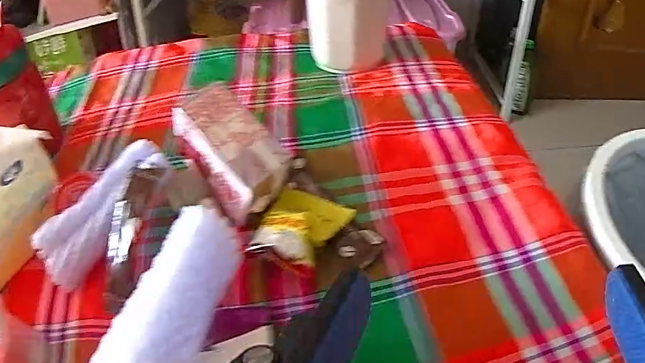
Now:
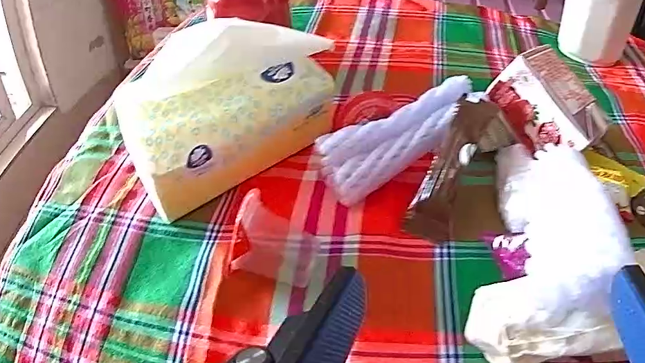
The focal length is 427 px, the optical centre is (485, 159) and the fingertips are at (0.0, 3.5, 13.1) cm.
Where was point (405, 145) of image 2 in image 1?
[94, 227]
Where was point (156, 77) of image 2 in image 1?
out of view
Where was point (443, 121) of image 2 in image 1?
[120, 195]
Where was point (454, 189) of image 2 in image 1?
[129, 265]
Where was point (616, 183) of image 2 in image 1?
[289, 230]
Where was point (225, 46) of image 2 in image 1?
out of view
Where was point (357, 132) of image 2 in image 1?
[56, 222]
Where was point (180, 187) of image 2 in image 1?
out of view
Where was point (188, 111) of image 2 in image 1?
out of view
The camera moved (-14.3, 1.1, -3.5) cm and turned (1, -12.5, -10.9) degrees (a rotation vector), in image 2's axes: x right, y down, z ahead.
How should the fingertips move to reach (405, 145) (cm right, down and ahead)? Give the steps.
Match in image 1: (94, 227)
Lens distortion: too large to triangulate
Depth by eye ≈ 24.5 cm
Right of the camera = (x − centre x) × depth / focal length = (405 − 485) × 24.5 / 427 = -4.6 cm
Down from the camera = (y − centre y) × depth / focal length = (145 − 159) × 24.5 / 427 = -0.8 cm
Offset = (right, down, depth) − fingertips = (-4.6, -0.8, 24.5) − (0.0, 3.5, 13.1) = (-4.6, -4.3, 11.4) cm
Would the fingertips close on that exact spot? no
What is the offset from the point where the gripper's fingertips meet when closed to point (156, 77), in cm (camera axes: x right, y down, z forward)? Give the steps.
Match in image 1: out of view, so can't triangulate
Depth by eye ≈ 20.0 cm
Right of the camera ≈ -20.1 cm
Down from the camera ≈ -5.0 cm
Offset = (right, down, depth) − fingertips = (-20.1, -5.0, 20.0) − (0.0, 3.5, 13.1) = (-20.1, -8.5, 6.9) cm
Would the fingertips close on that exact spot? no
